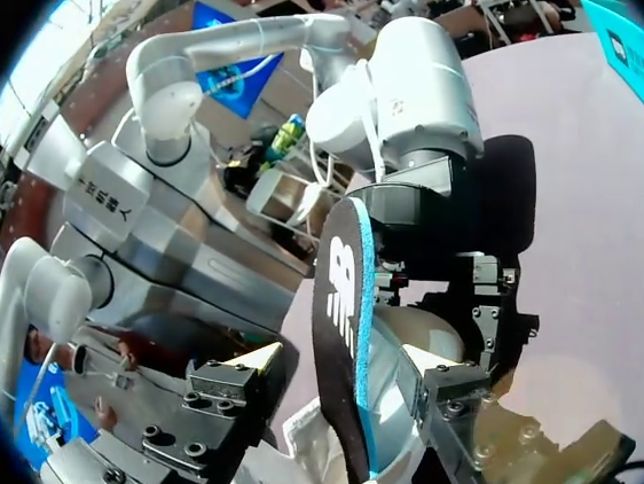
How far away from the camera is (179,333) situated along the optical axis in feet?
5.92

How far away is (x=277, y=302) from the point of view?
73.5cm

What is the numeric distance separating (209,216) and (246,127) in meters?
2.13

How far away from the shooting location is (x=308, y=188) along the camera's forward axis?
195.3cm

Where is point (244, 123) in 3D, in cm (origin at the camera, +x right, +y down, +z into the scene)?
(-86.4, -130.4, 233.4)

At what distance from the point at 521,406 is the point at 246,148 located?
2498mm

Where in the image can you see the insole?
(337,321)

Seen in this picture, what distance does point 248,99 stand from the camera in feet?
4.78

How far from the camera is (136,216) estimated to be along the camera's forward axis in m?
0.42

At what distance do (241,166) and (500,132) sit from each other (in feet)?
7.48

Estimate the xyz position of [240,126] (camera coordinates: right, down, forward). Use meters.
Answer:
(-0.920, -1.277, 2.355)

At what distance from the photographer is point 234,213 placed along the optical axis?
750 millimetres

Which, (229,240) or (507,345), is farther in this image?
(229,240)

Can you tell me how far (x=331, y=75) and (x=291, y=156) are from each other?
1663 mm

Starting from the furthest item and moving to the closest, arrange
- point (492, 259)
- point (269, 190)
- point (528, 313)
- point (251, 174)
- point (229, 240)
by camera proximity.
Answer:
point (251, 174)
point (269, 190)
point (229, 240)
point (528, 313)
point (492, 259)

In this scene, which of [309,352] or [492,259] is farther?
[309,352]

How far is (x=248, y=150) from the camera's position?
2.17 metres

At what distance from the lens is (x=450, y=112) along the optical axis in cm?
14.5
